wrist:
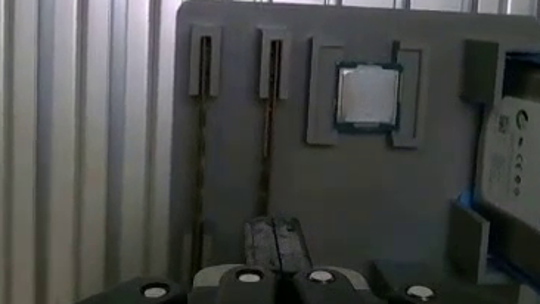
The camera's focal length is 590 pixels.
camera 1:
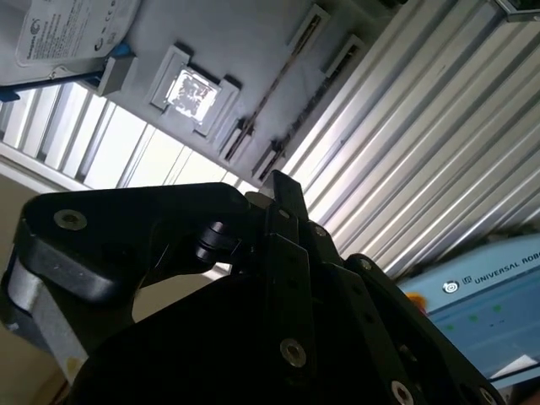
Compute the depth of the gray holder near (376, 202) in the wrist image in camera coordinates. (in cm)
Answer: 32.9 centimetres
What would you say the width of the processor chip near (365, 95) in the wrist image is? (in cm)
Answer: 3.3 centimetres
